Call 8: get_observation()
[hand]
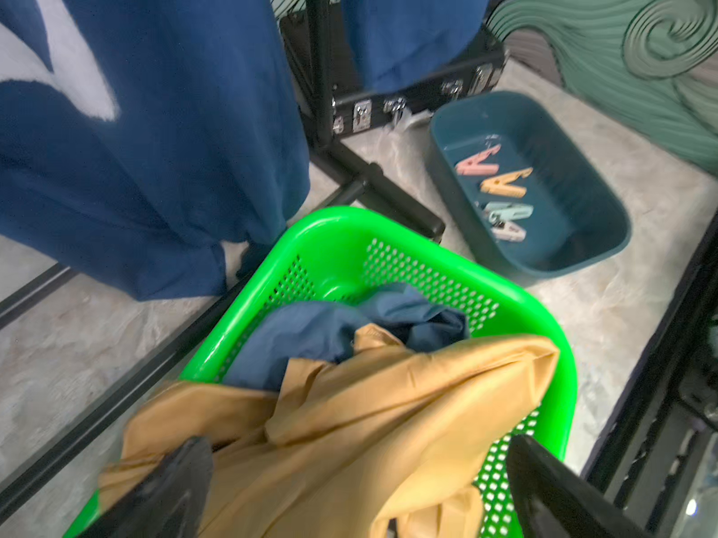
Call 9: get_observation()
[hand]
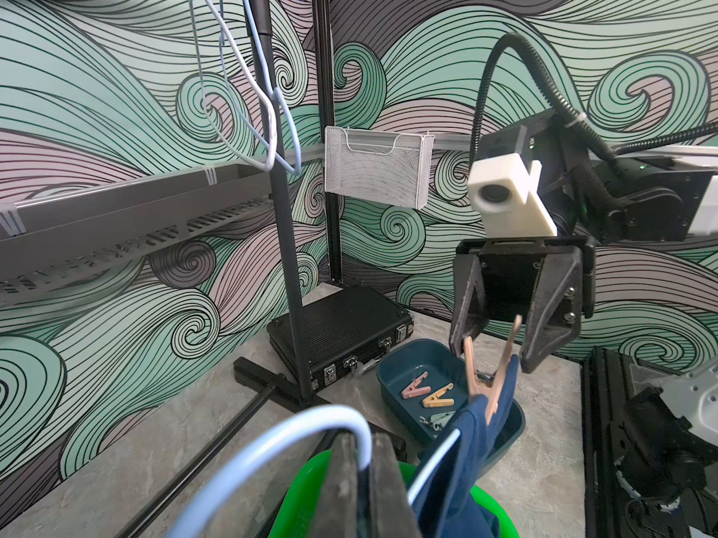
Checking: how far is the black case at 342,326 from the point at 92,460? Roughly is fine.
50 cm

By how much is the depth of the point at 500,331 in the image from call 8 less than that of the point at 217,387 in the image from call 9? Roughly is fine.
35 cm

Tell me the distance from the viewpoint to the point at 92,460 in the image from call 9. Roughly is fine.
50 cm

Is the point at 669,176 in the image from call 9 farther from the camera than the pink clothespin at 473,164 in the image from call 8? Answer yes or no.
No

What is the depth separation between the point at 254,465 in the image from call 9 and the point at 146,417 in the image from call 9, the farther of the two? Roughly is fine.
53 cm

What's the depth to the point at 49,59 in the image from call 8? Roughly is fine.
16 cm

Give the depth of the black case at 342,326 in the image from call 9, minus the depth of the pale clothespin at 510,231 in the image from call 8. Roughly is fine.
32 cm

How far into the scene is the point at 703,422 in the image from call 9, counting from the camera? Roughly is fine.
35 cm

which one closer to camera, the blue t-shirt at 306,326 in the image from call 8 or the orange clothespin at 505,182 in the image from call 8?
The blue t-shirt

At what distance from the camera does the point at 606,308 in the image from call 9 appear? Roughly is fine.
68 cm

